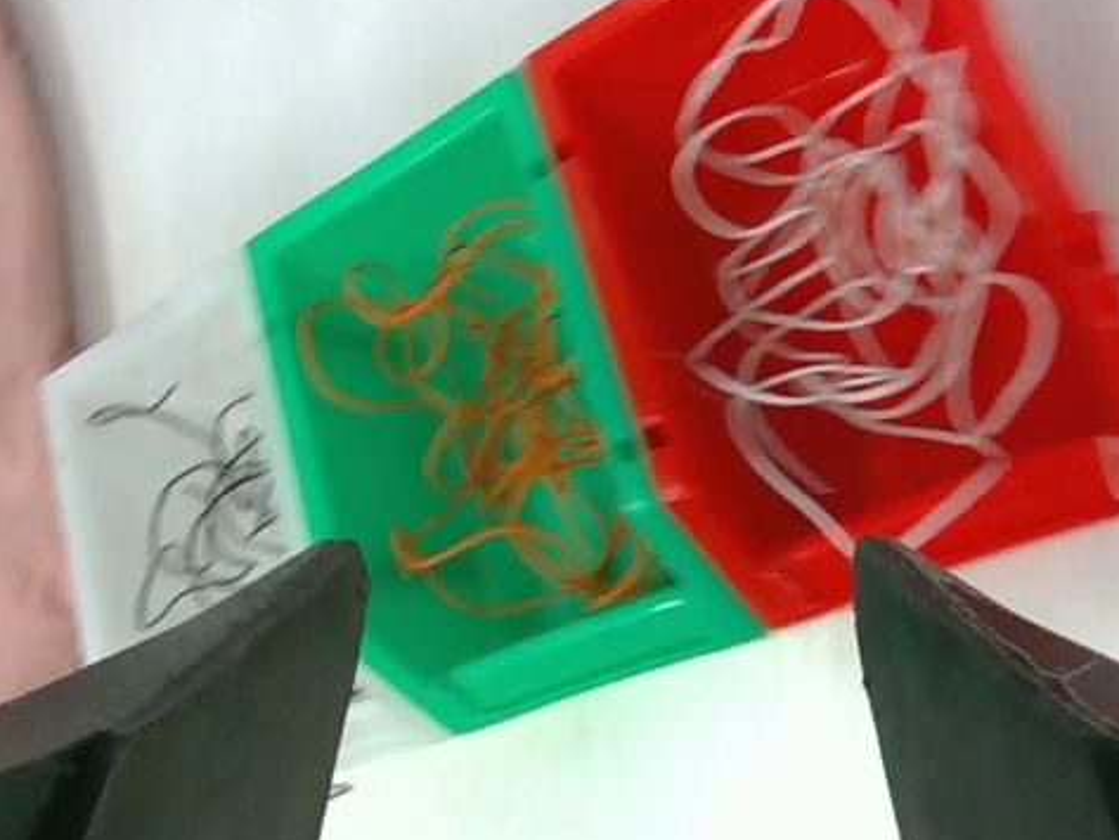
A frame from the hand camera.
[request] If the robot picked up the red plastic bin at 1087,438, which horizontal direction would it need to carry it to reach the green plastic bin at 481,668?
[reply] Left.
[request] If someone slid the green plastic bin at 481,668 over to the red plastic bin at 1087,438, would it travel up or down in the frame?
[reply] Up.
